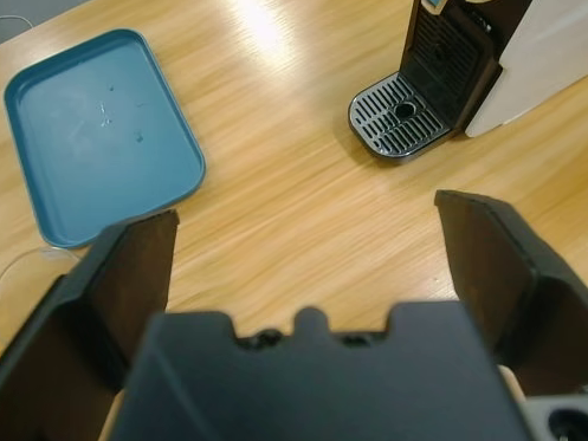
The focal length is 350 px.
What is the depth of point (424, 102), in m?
0.337
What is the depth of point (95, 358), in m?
0.079
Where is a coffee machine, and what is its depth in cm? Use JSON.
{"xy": [522, 12], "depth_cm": 21.0}
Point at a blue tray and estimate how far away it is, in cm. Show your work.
Position in the image: (107, 146)
Endpoints: (23, 171), (175, 100)
Span in the image = sqrt((175 - 23)^2 + (171 - 100)^2) = 168 px
Physical span ≈ 17.0 cm
Distance = focal length * physical span / span in the image = 350 * 17.0 / 168 = 35.4 cm
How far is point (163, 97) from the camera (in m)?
0.382
